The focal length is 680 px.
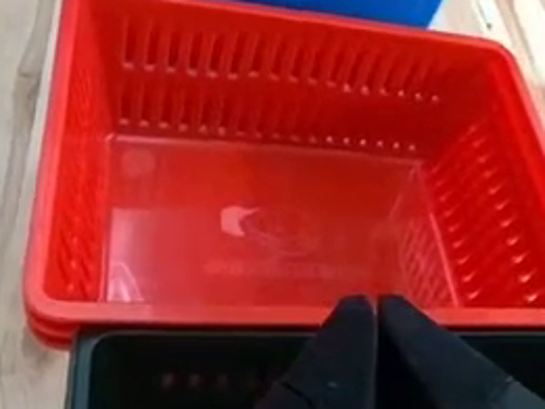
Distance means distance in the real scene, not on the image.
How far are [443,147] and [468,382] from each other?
0.673ft

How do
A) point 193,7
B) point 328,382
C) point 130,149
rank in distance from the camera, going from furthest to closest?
point 130,149, point 193,7, point 328,382

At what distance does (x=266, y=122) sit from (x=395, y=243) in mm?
68

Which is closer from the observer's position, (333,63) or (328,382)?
(328,382)

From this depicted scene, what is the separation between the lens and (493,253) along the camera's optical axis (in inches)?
9.24

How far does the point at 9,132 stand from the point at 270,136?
0.245m

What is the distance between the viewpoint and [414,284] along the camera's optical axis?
252 millimetres

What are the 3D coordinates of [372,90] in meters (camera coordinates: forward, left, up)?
(0.250, -0.038, 0.042)

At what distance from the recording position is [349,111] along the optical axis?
0.258m

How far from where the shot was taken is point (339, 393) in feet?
0.231

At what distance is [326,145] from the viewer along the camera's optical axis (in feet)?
0.884

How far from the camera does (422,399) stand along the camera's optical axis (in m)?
0.073

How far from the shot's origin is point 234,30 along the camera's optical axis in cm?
22.7

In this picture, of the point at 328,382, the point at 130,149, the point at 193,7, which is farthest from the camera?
the point at 130,149

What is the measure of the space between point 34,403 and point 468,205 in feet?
0.780

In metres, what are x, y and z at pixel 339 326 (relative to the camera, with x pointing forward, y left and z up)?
(0.090, -0.009, -0.016)

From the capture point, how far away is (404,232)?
10.32 inches

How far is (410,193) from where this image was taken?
0.272m

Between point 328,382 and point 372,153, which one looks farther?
point 372,153

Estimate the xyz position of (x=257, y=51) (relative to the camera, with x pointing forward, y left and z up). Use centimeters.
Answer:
(23.5, 0.5, 5.3)

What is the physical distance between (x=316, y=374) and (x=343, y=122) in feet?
0.636

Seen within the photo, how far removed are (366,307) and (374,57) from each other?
15.8cm

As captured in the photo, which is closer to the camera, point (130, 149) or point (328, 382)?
point (328, 382)
